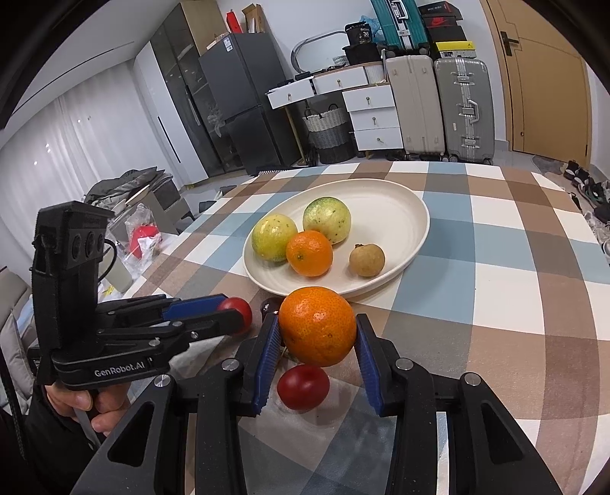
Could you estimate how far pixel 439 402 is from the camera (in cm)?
6.3

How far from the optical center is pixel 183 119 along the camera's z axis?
8.210 ft

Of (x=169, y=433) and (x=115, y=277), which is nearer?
(x=169, y=433)

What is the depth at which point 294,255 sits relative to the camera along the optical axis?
8.30 inches

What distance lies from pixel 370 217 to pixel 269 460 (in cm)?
26.4

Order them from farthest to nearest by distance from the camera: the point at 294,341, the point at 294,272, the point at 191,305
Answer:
the point at 294,272 > the point at 191,305 > the point at 294,341

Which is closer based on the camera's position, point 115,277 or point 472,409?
point 472,409

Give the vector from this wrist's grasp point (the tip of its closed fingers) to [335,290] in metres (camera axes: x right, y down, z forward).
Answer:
(0.016, -0.012, 0.080)

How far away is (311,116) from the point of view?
5.854 feet

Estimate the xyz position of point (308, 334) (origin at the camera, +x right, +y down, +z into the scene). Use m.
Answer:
(-0.004, 0.033, 0.105)

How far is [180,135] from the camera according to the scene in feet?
8.960

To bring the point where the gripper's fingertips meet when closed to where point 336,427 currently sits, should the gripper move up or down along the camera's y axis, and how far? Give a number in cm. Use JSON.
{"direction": "down", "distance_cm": 6.9}

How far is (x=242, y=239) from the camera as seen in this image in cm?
33.9

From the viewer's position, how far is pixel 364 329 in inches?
4.12

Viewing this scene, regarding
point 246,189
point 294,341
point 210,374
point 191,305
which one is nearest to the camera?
point 210,374

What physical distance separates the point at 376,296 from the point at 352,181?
18.6 centimetres

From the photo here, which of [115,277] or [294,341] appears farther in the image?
[115,277]

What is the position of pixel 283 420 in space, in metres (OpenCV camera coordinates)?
(-0.023, 0.110, 0.135)

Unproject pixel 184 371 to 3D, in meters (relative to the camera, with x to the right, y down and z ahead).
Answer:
(-0.132, 0.108, 0.188)

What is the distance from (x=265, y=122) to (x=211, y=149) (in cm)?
121.1

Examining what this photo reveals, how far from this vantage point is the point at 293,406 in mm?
124

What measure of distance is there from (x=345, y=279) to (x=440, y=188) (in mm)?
206

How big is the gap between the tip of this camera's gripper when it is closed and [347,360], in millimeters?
50

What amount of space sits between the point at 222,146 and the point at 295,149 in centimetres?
108.8

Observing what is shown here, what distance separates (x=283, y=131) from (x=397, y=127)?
1170mm

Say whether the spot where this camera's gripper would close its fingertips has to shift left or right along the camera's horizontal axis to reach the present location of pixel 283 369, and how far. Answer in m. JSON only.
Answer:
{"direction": "left", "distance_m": 0.027}

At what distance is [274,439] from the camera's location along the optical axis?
12.5 cm
